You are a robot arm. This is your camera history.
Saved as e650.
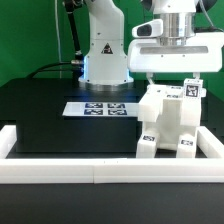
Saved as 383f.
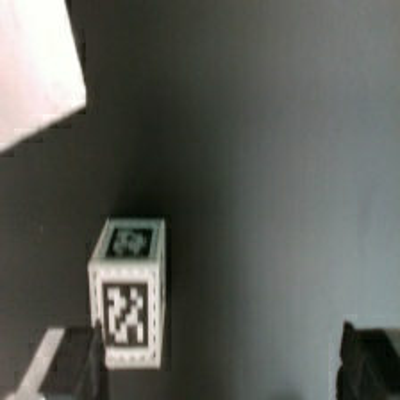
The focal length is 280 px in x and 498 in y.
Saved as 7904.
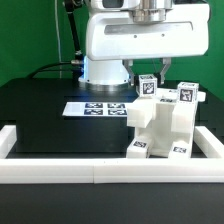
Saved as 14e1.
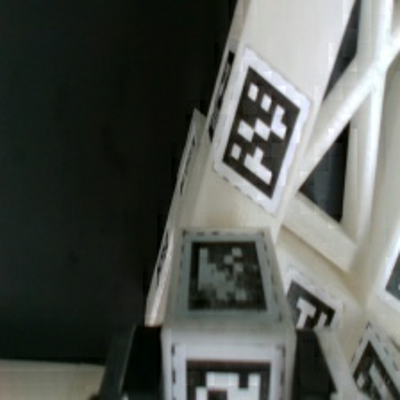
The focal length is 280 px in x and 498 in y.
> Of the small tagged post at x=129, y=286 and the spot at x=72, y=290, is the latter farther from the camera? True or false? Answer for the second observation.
true
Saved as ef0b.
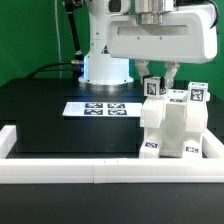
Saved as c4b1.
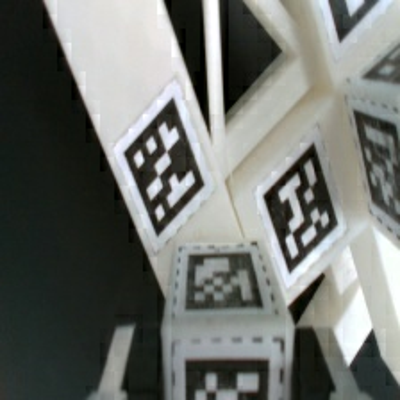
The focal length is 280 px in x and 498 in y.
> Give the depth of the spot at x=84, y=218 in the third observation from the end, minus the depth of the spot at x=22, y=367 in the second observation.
3.5 cm
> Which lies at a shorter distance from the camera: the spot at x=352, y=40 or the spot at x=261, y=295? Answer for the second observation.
the spot at x=352, y=40
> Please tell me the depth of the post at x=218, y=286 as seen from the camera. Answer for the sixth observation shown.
7.5 cm
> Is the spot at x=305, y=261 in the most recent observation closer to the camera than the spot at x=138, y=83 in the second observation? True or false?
true
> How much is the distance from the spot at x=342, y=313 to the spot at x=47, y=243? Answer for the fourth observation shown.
18.9 cm
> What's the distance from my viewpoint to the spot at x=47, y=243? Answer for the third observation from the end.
20.2 cm
